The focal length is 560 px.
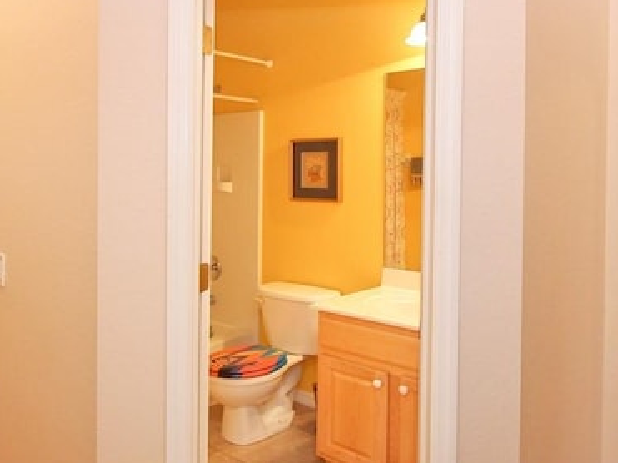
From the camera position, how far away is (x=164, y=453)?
1.66 m

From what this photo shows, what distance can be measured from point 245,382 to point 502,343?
150 cm

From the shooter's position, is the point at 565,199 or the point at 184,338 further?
the point at 565,199

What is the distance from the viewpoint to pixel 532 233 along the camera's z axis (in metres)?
1.74

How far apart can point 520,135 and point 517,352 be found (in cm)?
64

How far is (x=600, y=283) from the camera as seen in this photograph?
2336 mm

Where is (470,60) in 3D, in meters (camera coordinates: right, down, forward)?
(0.47, -0.49, 1.61)

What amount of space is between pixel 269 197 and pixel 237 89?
0.72m

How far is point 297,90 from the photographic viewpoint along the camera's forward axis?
11.0ft

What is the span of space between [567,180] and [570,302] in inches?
17.4

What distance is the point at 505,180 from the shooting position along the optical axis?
1.65m

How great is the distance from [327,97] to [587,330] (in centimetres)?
183

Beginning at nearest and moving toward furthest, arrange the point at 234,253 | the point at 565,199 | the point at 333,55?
the point at 565,199, the point at 333,55, the point at 234,253

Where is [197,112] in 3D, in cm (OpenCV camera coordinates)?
(-32, -34, 161)

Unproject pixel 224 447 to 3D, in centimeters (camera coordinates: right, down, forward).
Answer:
(-44, 112, 301)

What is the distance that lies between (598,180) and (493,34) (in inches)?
37.6

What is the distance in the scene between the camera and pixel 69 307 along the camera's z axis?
1.71 metres

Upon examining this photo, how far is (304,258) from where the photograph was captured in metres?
3.48

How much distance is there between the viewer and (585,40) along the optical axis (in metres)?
2.08

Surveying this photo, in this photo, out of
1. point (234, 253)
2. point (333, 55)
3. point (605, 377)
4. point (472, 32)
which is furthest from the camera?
point (234, 253)

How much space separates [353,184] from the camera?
10.5 ft

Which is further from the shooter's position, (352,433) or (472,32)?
(352,433)

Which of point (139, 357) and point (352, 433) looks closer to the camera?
point (139, 357)
